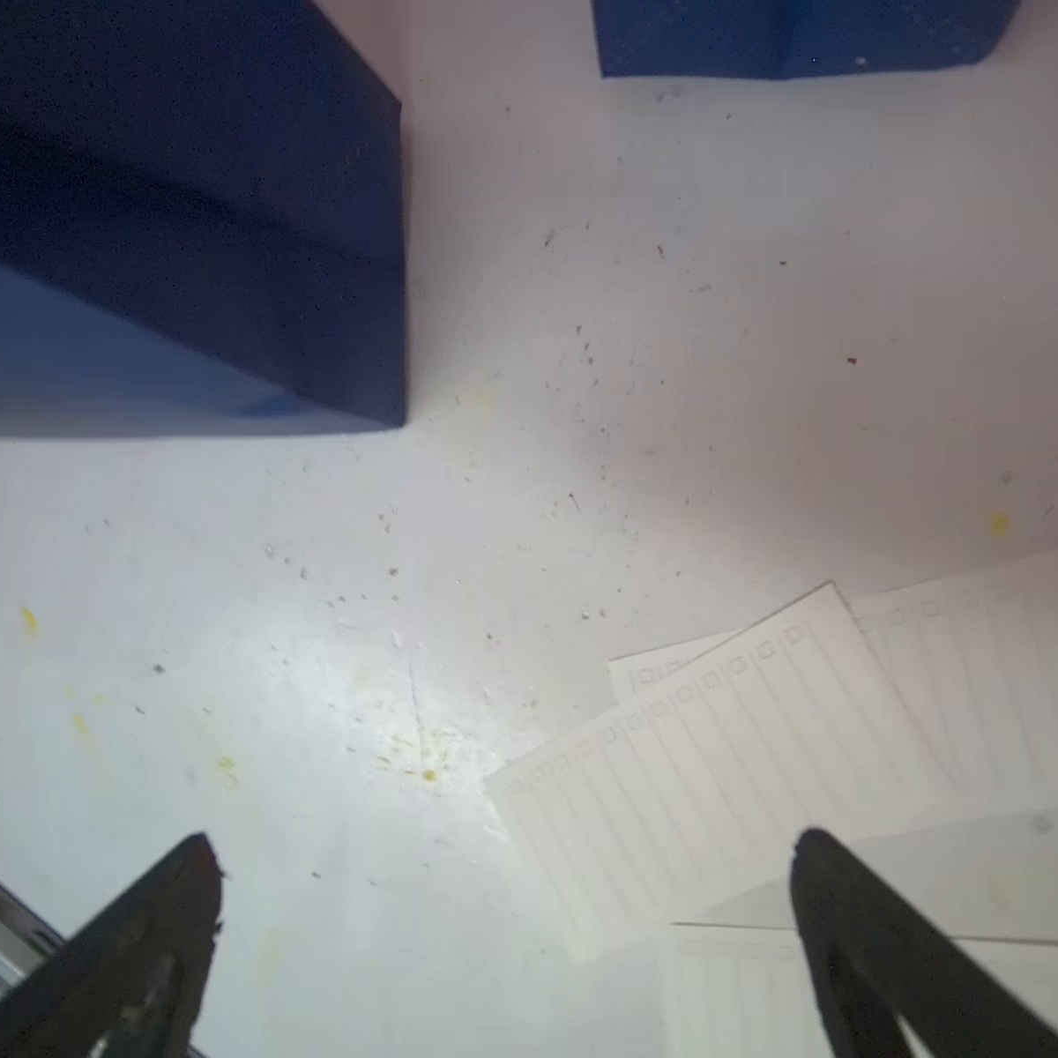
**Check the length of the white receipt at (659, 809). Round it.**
Around 14 cm

